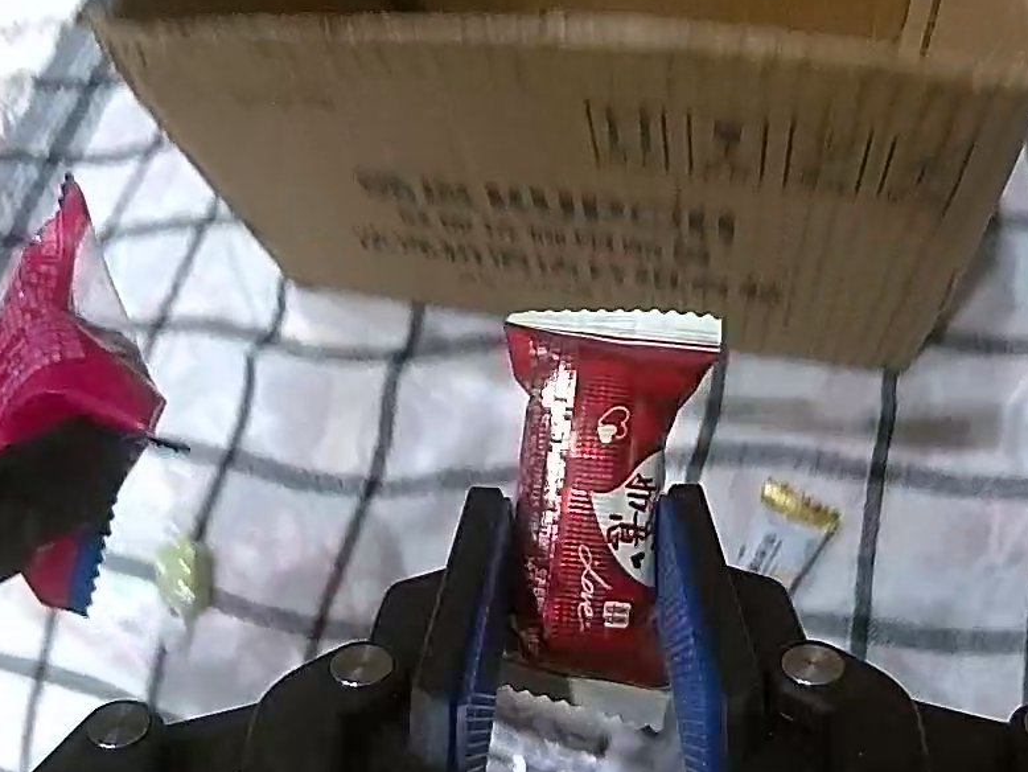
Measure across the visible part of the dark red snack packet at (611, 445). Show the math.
Real span ~ 5.8 cm
Edge pixels: (607, 683), (614, 310)
Span in pixels = sqrt((614 - 607)**2 + (683 - 310)**2) = 373 px
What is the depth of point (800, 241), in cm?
20.0
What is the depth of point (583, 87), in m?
0.16
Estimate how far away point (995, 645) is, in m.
0.22
